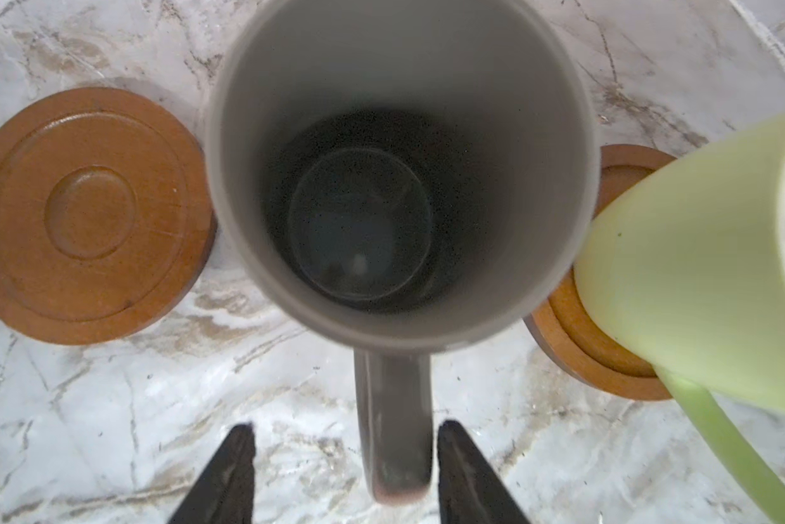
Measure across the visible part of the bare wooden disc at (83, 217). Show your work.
Physical size ≈ 10.7 cm
Opposite edges: (60, 92), (107, 339)
Size in pixels = √((107 - 60)² + (339 - 92)²) = 251 px
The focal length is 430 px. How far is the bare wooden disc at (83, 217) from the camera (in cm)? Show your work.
Depth = focal length · physical size / size in pixels = 430 · 10.7 / 251 = 18.3 cm
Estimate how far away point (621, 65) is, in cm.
22.5
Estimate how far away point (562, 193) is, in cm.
9.0
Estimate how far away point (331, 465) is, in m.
0.186
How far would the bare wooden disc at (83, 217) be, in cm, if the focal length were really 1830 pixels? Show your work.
Depth = focal length · physical size / size in pixels = 1830 · 10.7 / 251 = 78.0 cm
